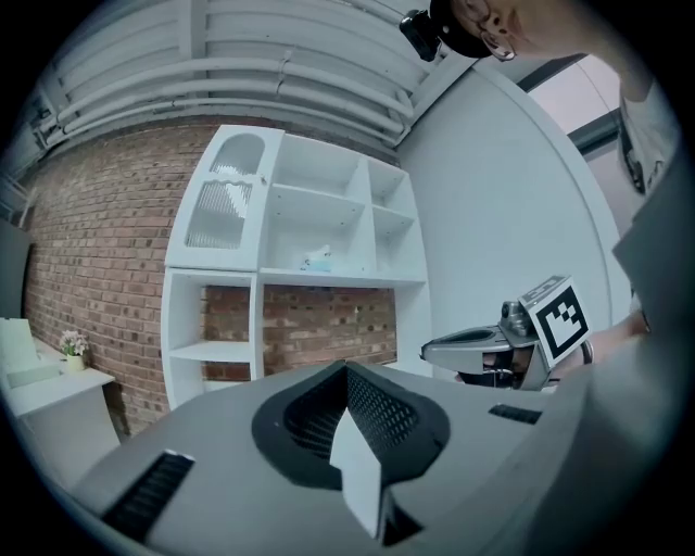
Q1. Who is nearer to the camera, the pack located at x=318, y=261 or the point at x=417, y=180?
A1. That would be the pack located at x=318, y=261.

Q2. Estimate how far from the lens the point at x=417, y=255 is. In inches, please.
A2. The depth is 29.3 in.

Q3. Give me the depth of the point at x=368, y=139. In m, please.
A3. The point at x=368, y=139 sits about 1.165 m away.

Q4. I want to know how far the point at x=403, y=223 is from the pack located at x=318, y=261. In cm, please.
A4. I get 50.1 cm.

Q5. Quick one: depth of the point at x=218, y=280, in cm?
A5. Close to 46.7 cm.

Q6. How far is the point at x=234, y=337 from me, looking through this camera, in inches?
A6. Somewhere near 24.4 in.

